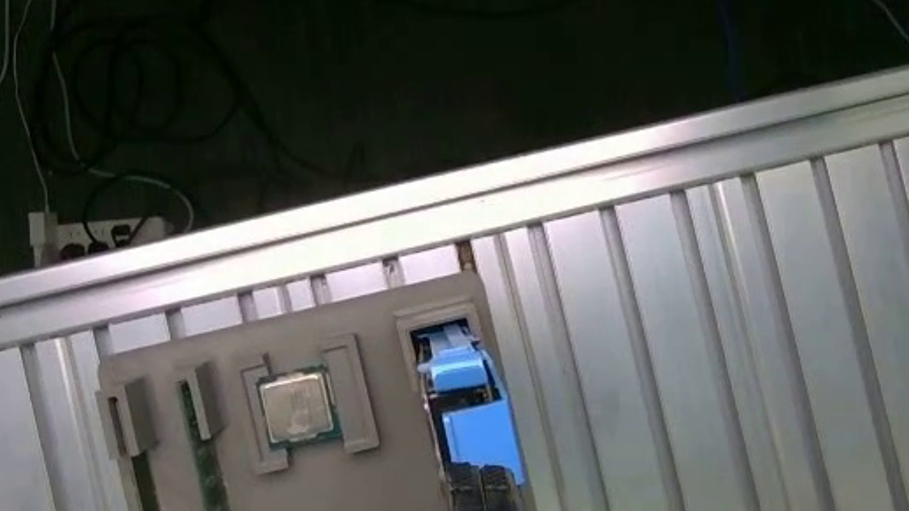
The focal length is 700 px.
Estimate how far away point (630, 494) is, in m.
0.37
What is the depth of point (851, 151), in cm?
37.6
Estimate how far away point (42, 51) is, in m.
1.22
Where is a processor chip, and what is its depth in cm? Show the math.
Pixel: (299, 408)
Opposite edges: (265, 415), (332, 400)
Apparent size = sqrt((332 - 265)**2 + (415 - 400)**2) = 69 px
Real size ~ 3.4 cm
Distance from the camera = focal length * real size / apparent size = 700 * 3.4 / 69 = 34.5 cm
